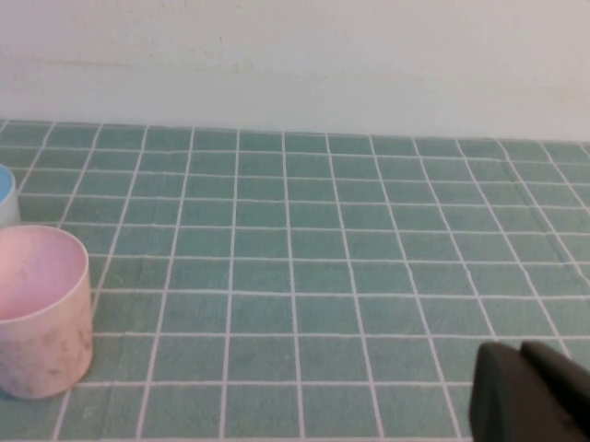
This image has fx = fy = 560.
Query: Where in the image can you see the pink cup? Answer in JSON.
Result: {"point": [40, 312]}
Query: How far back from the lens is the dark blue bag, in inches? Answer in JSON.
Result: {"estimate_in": null}
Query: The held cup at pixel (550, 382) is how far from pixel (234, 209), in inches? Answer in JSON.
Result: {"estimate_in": null}
